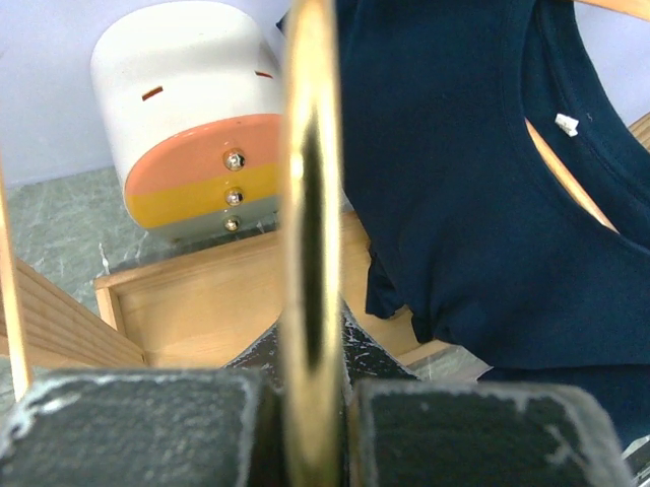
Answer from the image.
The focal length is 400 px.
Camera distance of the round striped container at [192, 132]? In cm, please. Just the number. 37
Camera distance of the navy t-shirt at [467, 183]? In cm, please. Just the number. 35
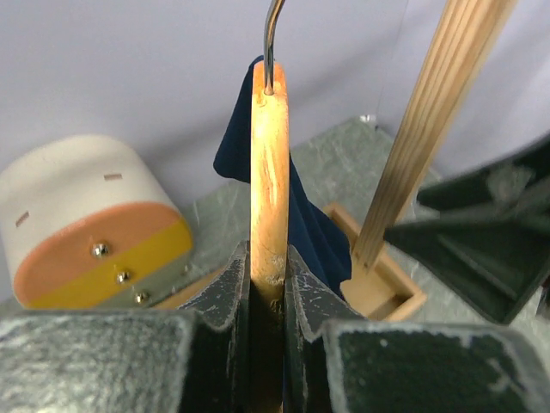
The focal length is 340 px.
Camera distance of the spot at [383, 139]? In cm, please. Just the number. 83
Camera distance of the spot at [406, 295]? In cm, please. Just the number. 56
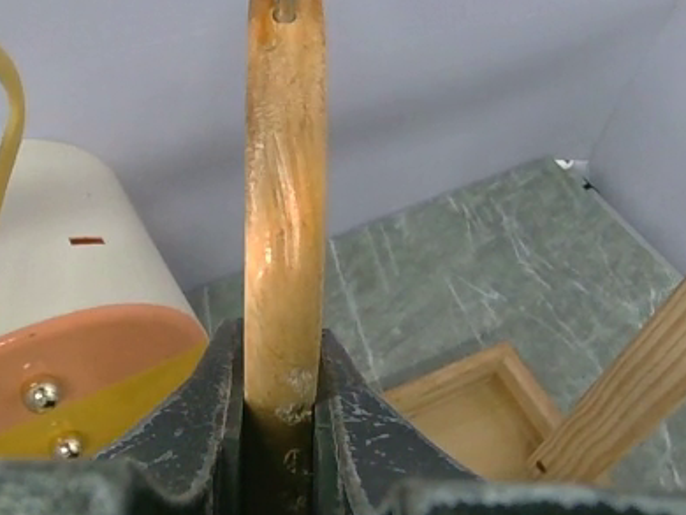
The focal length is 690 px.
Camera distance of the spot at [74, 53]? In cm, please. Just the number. 45
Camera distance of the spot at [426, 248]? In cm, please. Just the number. 77
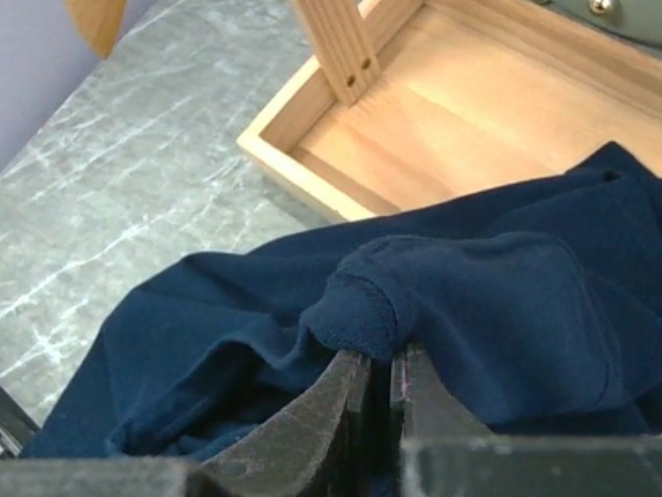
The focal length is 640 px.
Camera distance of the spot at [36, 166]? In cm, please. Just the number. 69
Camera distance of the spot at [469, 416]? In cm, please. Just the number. 9
